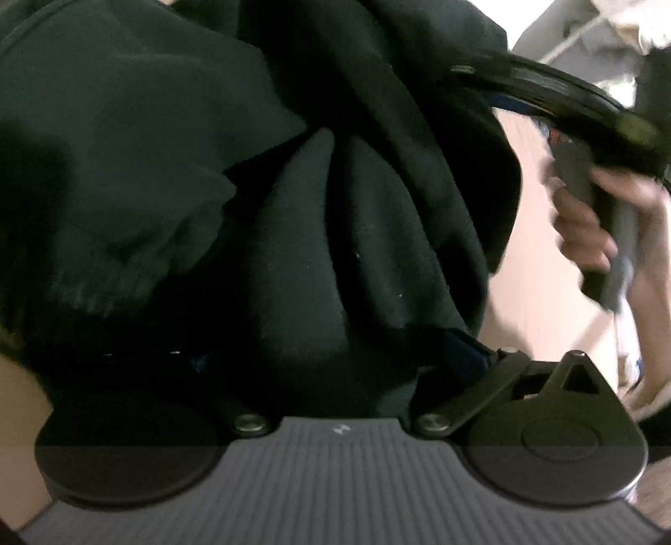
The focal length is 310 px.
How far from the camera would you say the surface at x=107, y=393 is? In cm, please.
6.3 cm
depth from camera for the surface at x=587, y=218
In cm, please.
16.8 cm
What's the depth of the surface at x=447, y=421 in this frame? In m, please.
0.063 m
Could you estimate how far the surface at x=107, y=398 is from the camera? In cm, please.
6.1 cm
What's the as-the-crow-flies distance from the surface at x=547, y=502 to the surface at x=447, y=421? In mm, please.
32 mm
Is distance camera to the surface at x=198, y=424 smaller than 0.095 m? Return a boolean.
True
